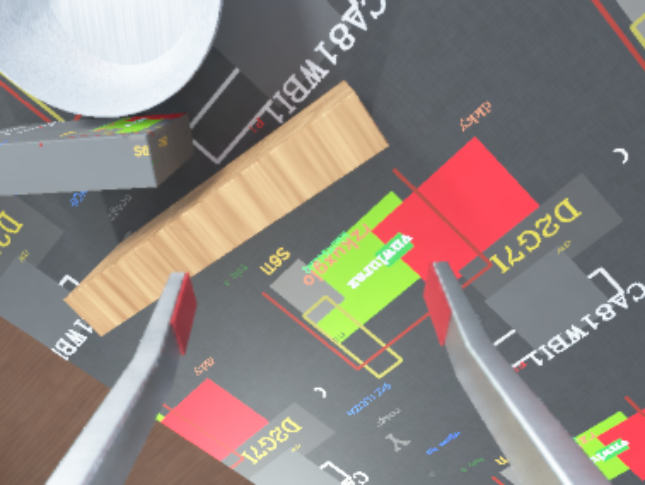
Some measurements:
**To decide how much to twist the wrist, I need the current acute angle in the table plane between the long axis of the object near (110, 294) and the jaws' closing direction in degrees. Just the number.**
33

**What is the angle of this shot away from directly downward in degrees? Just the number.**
25

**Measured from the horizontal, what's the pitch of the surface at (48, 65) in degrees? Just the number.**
55

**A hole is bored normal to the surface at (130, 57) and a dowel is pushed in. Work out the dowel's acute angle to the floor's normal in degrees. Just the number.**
3

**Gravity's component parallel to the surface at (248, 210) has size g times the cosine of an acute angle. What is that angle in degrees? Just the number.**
90

